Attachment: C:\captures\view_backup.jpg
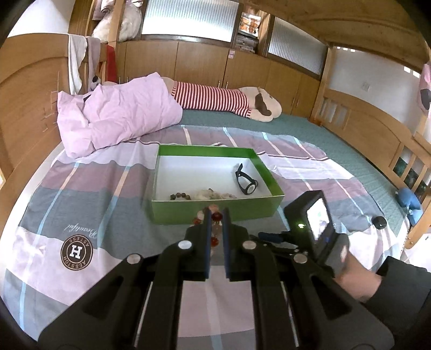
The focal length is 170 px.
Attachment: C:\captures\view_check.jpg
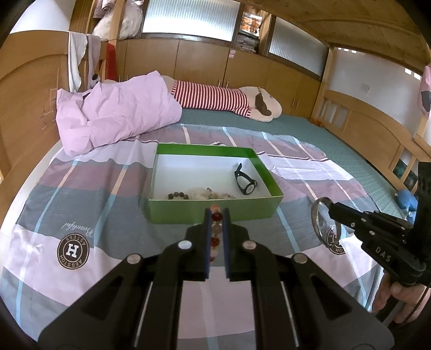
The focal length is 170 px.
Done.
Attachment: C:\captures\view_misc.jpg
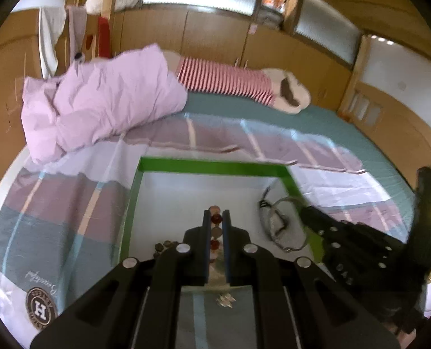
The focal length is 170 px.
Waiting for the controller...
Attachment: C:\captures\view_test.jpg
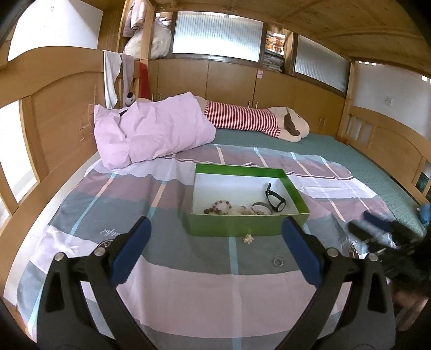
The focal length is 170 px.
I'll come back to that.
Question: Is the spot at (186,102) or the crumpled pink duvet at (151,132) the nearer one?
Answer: the crumpled pink duvet at (151,132)

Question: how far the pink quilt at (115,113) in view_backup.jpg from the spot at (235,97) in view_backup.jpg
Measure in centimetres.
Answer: approximately 78.1 centimetres

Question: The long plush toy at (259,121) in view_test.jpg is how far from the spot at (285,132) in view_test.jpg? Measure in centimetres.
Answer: approximately 19.6 centimetres

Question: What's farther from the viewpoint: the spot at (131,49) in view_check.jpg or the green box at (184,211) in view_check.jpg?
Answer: the spot at (131,49) in view_check.jpg

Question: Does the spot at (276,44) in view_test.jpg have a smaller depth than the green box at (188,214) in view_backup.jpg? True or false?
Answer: false

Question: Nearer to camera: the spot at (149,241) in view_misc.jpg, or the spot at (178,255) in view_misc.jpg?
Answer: the spot at (178,255) in view_misc.jpg

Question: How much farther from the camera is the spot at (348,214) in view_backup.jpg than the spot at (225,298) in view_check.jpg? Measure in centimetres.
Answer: 19.9 centimetres

